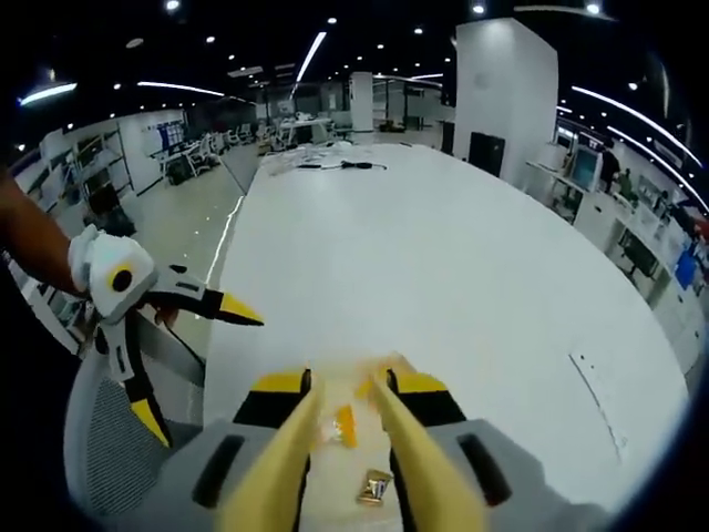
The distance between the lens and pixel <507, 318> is 13.2 inches.
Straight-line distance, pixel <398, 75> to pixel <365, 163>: 232.2 inches.
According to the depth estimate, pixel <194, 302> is 7.8 inches from the camera.
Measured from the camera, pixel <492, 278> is 16.3 inches away.
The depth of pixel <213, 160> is 183.7 inches.
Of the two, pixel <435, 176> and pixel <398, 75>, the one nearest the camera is pixel <435, 176>.
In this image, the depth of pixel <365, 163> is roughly 39.4 inches.
